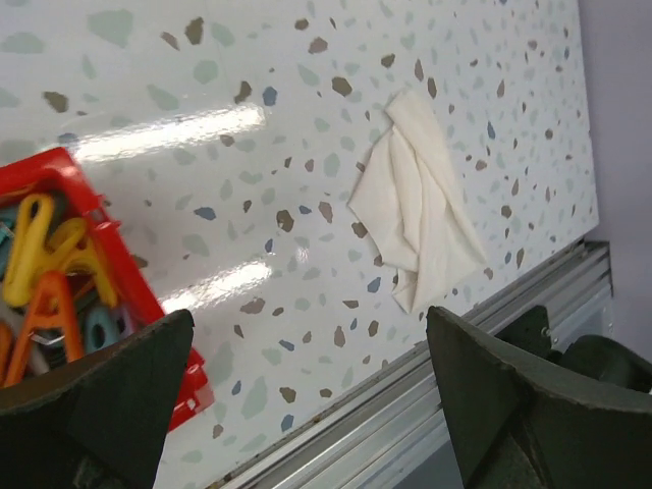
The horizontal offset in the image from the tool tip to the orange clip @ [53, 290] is 0.136 meters to the left.
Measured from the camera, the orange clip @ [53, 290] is 0.203 meters away.
